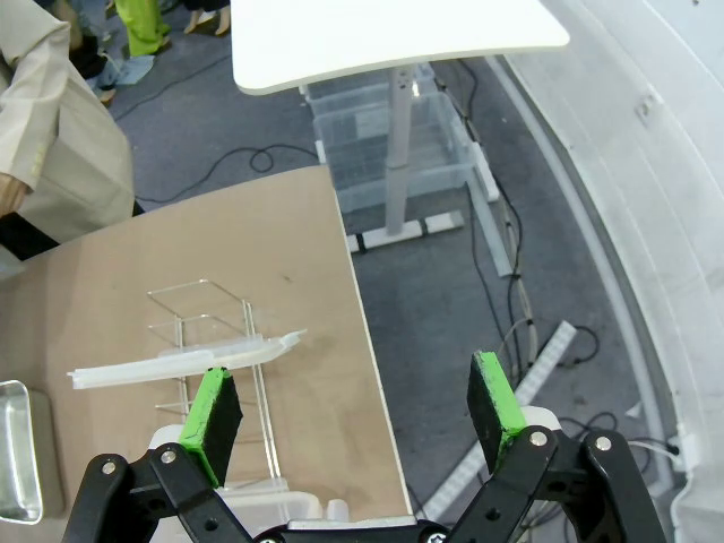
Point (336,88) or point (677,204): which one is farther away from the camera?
Between point (677,204) and point (336,88), the one that lies farther from the camera is point (336,88).
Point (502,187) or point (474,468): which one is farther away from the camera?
Between point (474,468) and point (502,187), the one that lies farther from the camera is point (502,187).
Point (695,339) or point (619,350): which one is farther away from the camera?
Between point (619,350) and point (695,339), the one that lies farther from the camera is point (619,350).
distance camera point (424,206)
Looking through the camera, point (424,206) is about 147 centimetres away.
